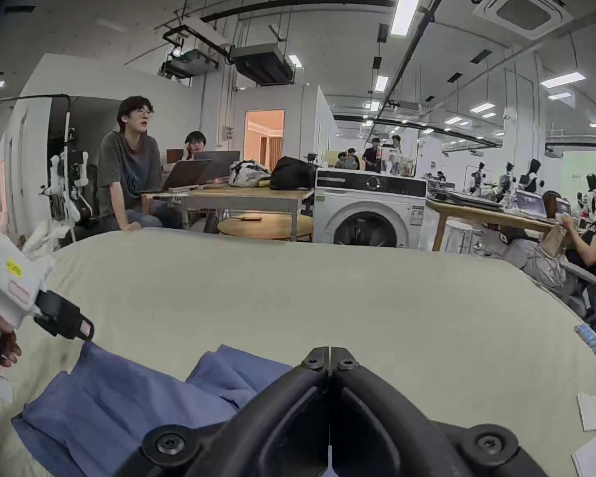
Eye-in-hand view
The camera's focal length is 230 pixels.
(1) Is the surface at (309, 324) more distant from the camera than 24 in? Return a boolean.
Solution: False
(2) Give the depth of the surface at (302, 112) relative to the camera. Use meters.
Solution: 5.469
